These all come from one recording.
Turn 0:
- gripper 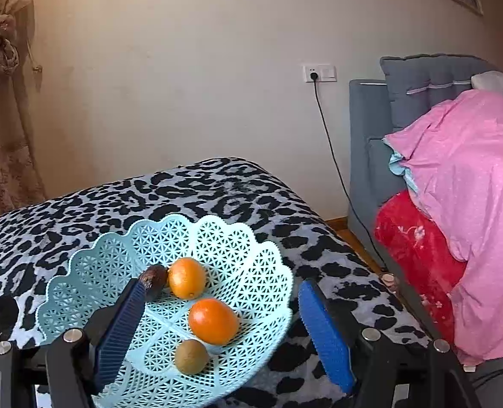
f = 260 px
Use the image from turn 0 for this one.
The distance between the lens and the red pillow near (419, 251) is 87.8 centimetres.
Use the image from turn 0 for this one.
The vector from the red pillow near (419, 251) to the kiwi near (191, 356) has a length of 101.4 centimetres.
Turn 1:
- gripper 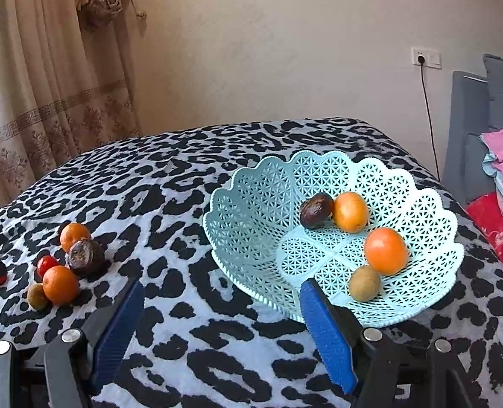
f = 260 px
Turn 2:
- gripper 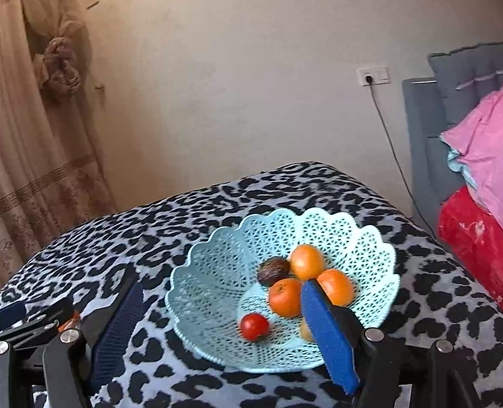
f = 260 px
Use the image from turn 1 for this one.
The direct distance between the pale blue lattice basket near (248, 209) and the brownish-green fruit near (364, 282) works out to 13.0 centimetres.
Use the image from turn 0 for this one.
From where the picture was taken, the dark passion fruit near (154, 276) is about 22.8 centimetres away.
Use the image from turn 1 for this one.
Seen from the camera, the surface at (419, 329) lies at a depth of 15.5 centimetres.
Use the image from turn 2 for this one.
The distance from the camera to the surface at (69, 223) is 99.7 centimetres.
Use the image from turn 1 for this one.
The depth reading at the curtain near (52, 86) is 69.5 centimetres.
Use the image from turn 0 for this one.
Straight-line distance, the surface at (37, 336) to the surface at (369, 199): 138.3 centimetres.
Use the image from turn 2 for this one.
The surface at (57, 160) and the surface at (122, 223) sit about 71.9 centimetres from each other.
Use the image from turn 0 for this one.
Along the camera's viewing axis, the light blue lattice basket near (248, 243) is 25.2 centimetres out.
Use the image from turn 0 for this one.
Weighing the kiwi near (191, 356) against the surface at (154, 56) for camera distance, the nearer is the kiwi near (191, 356).
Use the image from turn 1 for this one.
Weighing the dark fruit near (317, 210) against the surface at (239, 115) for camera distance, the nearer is the dark fruit near (317, 210).
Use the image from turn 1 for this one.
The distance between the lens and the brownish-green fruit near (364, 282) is 17.6 centimetres.
